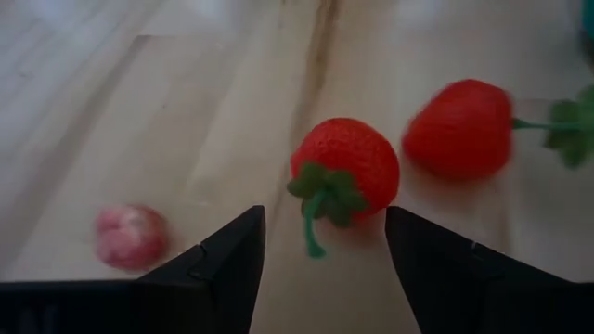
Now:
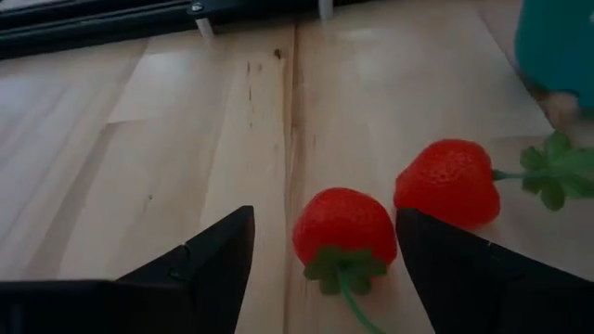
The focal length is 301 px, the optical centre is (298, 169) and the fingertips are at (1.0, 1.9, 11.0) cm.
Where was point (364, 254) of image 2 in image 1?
[350, 182]
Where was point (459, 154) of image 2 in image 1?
[479, 97]
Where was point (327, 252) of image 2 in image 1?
[315, 171]
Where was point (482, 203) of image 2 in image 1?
[492, 151]
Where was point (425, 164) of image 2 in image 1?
[440, 104]
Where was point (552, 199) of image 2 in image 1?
[573, 157]
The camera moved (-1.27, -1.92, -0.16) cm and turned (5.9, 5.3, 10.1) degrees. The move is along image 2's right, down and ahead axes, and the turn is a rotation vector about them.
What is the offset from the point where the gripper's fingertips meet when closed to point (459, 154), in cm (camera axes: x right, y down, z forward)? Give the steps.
Match in image 1: (479, 97)
Lens distortion: small
Without the rotation = (479, 97) rotated by (-5.9, -5.3, -10.1) degrees = (428, 106)
Disparity in y = 106 − 154 = -48 px
Pixels from centre = 106 − 169 = -63 px
Depth = (focal length × move down − pixels from centre × move ahead) ÷ disparity = (301 × (-1.92) − (-63) × (-0.16)) ÷ (-48) = (-577.92 − 10.08) ÷ (-48) = -588 ÷ (-48) = 12.2 cm
Right of the camera = (x − centre x) × depth ÷ focal length = (459 − 298) × 12.2 ÷ 301 = 6.5 cm
Down from the camera = (y − centre y) × depth ÷ focal length = (154 − 169) × 12.2 ÷ 301 = -0.6 cm
From the fingertips = (right, down, depth) − fingertips = (6.5, -0.6, 12.2) − (1.0, 1.9, 11.0) = (5.5, -2.5, 1.2) cm
Between the fingers? no
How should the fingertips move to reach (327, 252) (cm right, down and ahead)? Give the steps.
Match in image 1: (315, 171)
Lens distortion: small
Without the rotation = (315, 171) rotated by (-5.9, -5.3, -10.1) degrees = (290, 201)
Disparity in y = 201 − 252 = -51 px
Pixels from centre = 201 − 169 = 32 px
Depth = (focal length × move down − pixels from centre × move ahead) ÷ disparity = (301 × (-1.92) − 32 × (-0.16)) ÷ (-51) = (-577.92 − (-5.12)) ÷ (-51) = -572.8 ÷ (-51) = 11.2 cm
Right of the camera = (x − centre x) × depth ÷ focal length = (327 − 298) × 11.2 ÷ 301 = 1.1 cm
Down from the camera = (y − centre y) × depth ÷ focal length = (252 − 169) × 11.2 ÷ 301 = 3.1 cm
From the fingertips = (right, down, depth) − fingertips = (1.1, 3.1, 11.2) − (1.0, 1.9, 11.0) = (0.1, 1.2, 0.2) cm
Between the fingers? maybe
